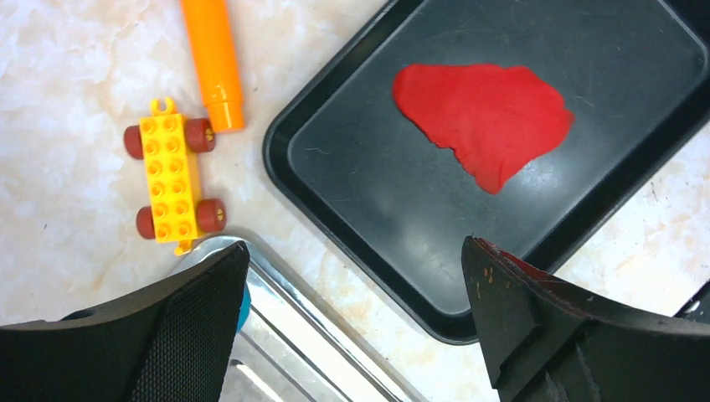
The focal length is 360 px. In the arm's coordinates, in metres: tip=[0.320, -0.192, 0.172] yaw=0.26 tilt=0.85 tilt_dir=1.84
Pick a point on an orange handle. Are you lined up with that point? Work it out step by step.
Orange handle: at (223, 87)
Going straight down, the gripper lands at: (363, 220)
Gap right in the picture ≈ -0.105 m
Gap up in the picture ≈ 0.102 m
Picture right, in the arm's axes = (cos(yaw), sin(yaw)) = (cos(0.26), sin(0.26)) = (0.966, 0.257)
Picture up, in the arm's axes = (-sin(yaw), cos(yaw)) = (-0.257, 0.966)
Move = gap right * picture right + gap up * picture up = -0.105 * (0.966, 0.257) + 0.102 * (-0.257, 0.966) = (-0.128, 0.072) m
Target = tip + move = (0.320, -0.192) + (-0.128, 0.072) = (0.192, -0.120) m
Length of the move = sqrt((-0.128)^2 + 0.072^2) = 0.147 m
Lined up (within 0.02 m)? 0.147 >= 0.02, so no
